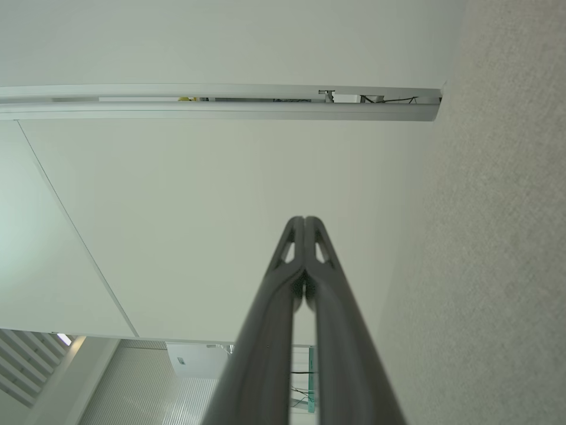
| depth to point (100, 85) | 0.688 m |
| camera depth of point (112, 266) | 1.065 m |
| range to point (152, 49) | 0.624 m |
